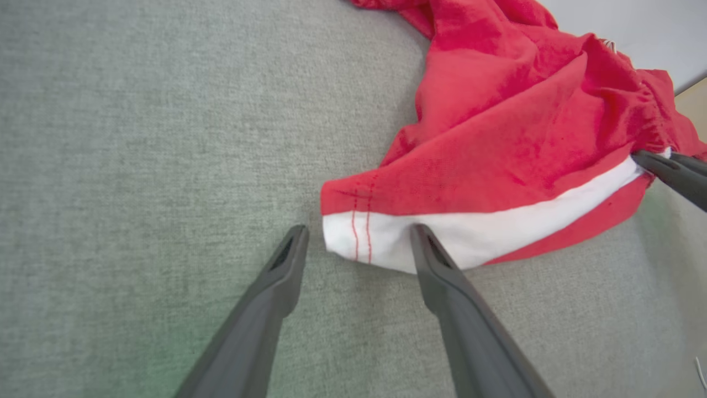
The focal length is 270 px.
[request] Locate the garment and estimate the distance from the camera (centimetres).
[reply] <497, 138>, 12 cm
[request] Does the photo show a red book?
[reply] no
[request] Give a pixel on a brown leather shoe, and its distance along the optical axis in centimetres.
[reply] not visible
